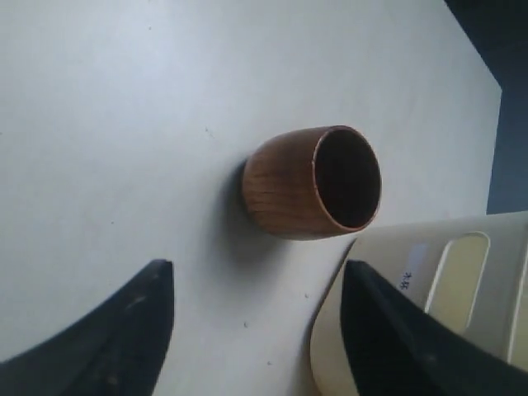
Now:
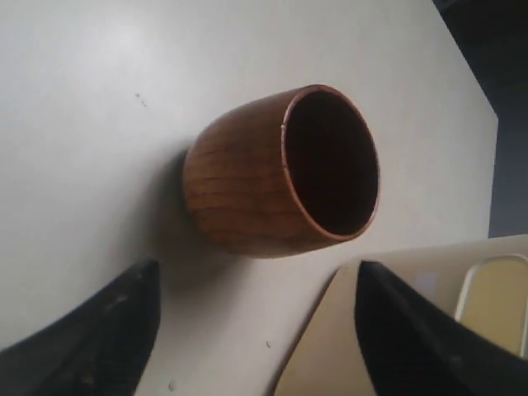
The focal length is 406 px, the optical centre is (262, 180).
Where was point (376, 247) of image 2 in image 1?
[388, 219]
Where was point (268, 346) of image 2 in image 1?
[306, 296]
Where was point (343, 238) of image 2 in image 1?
[355, 229]
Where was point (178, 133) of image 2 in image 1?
[235, 152]
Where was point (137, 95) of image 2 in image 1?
[206, 130]
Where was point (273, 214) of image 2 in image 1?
[308, 218]
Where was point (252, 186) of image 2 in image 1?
[293, 200]
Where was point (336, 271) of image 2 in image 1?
[354, 241]
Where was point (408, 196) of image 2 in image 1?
[417, 173]
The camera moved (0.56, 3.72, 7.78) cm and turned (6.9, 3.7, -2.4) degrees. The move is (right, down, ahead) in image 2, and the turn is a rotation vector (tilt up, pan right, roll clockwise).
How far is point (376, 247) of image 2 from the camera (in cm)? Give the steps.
In image 1: (388, 219)
Lens distortion: small
Corrected for the turn = (388, 219) rotated by (-6.9, -3.7, 2.4) degrees = (359, 273)
Parallax in y = 273 - 247 = 26 px
Pixels from centre = 273 - 180 = 93 px
Depth = (focal length * move down - pixels from centre * move ahead) / parallax = (406 * 3.72 - 93 * 7.78) / 26 = (1510.32 - 723.54) / 26 = 786.78 / 26 = 30.3 cm
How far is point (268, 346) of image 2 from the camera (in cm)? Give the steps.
In image 1: (306, 296)
Lens distortion: small
Corrected for the turn = (306, 296) rotated by (-6.9, -3.7, 2.4) degrees = (275, 352)
Parallax in x = 275 - 268 = 7 px, too small to triangulate
Estimated depth ≈ 21.8 cm
